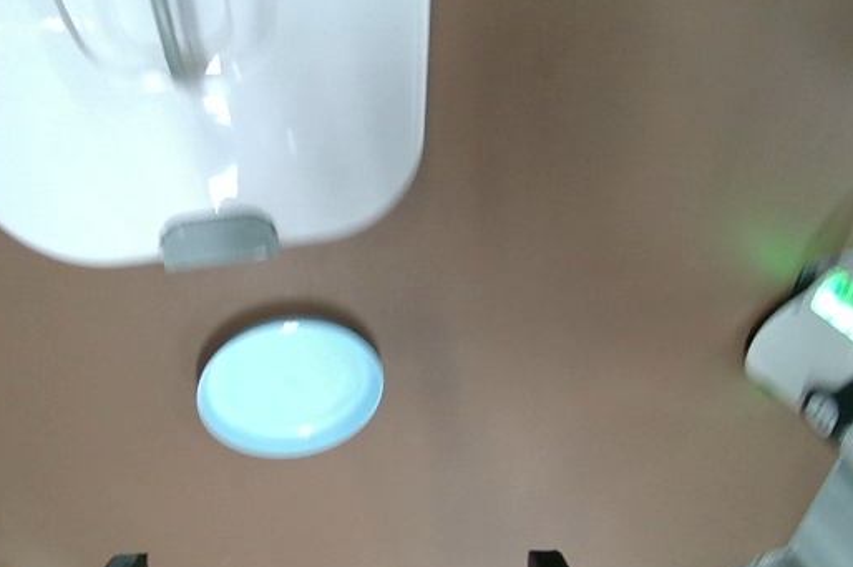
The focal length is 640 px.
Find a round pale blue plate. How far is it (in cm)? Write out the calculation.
Pixel: (294, 385)
Edges: (198, 388), (382, 388)
Size in the image = 382 - 198 = 184 px
Real size ≈ 18.7 cm
Depth = focal length * real size / size in the image = 640 * 18.7 / 184 = 65.0 cm
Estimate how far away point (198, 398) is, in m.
0.63
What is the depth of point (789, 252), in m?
0.68
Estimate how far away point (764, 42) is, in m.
0.52
